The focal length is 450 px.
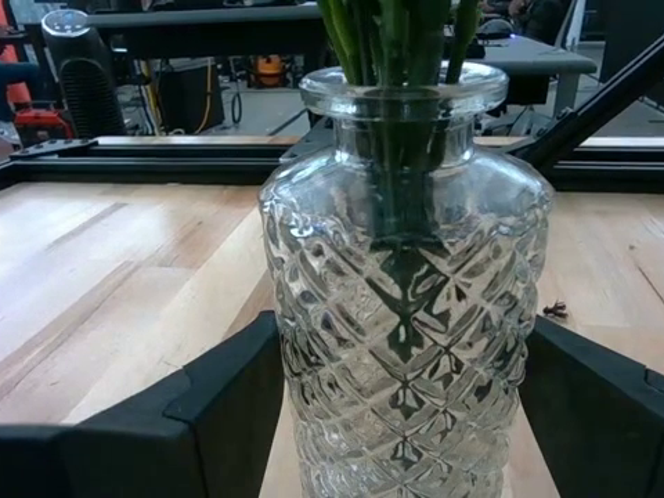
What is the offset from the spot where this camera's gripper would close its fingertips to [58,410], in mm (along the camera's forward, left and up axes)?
(85, 132, -48)

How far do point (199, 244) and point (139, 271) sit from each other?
0.046m

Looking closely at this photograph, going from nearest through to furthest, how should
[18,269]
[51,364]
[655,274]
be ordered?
[51,364] < [655,274] < [18,269]

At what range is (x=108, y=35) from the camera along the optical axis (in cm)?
77.7

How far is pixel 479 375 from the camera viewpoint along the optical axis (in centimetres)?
8.2

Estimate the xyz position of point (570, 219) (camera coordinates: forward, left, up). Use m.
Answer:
(0.320, -0.177, 0.022)

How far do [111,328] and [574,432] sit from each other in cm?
23.1

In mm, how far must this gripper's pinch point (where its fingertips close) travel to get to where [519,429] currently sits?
93

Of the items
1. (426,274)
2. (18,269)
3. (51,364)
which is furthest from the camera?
(18,269)

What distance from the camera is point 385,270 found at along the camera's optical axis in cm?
7.2

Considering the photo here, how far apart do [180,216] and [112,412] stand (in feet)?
1.067

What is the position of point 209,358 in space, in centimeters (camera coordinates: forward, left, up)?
(8.0, 2.1, -1.9)

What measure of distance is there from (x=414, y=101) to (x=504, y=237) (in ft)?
0.087

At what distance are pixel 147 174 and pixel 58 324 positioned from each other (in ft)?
0.768

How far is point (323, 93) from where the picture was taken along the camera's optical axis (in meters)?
0.072

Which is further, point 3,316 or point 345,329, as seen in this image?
point 3,316

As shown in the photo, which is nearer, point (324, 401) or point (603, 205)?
point (324, 401)

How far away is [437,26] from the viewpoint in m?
0.067

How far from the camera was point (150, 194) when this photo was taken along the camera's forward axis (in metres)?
0.418

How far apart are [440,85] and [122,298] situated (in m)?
0.247

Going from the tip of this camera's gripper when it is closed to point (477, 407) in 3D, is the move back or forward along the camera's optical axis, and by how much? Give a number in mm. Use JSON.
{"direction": "back", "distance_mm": 24}

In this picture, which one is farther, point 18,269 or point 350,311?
point 18,269

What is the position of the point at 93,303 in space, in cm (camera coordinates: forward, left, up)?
(26.4, 13.6, -3.1)

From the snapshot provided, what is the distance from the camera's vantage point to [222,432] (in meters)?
0.068

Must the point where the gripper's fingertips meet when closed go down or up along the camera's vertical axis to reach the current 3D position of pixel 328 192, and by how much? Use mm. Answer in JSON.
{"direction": "up", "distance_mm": 30}

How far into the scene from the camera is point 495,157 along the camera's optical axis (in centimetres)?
7.9

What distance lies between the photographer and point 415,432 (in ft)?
0.276
